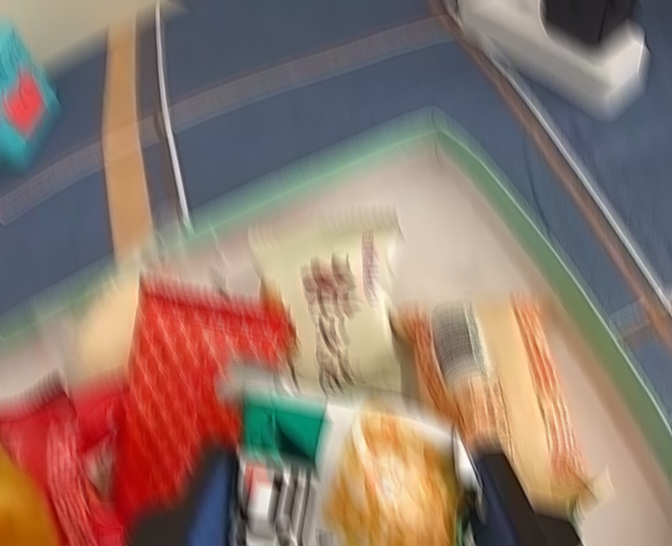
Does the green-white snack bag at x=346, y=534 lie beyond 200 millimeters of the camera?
No
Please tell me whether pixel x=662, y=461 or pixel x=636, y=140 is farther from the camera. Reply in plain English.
Pixel x=636, y=140, it's more distant.
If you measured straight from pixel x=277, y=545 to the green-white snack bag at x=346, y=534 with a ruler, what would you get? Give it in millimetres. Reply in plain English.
Around 14 millimeters, point to point.
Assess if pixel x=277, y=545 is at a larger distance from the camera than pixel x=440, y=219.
No
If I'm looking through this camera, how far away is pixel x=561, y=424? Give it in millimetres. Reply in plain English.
Somewhere near 170 millimeters.
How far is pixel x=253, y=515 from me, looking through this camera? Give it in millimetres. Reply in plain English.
Its depth is about 104 millimeters.
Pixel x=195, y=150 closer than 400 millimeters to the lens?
Yes
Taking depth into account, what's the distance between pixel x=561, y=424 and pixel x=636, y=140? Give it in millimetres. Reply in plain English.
Looks like 187 millimeters.
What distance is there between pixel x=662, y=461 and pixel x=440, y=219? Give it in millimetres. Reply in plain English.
151 millimeters
